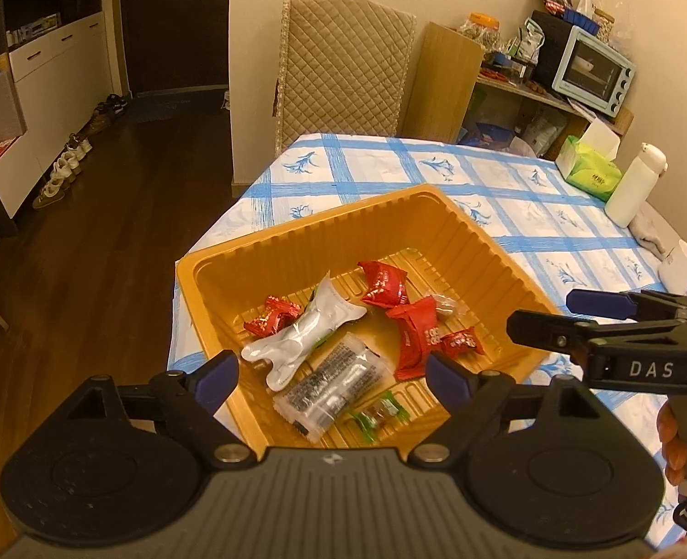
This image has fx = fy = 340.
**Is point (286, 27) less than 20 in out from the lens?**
no

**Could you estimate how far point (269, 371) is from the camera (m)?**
0.26 m

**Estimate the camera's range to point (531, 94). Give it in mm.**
889 mm

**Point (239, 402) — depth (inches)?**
7 in

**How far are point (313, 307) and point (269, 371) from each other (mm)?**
65 mm

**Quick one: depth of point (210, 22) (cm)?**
192 cm

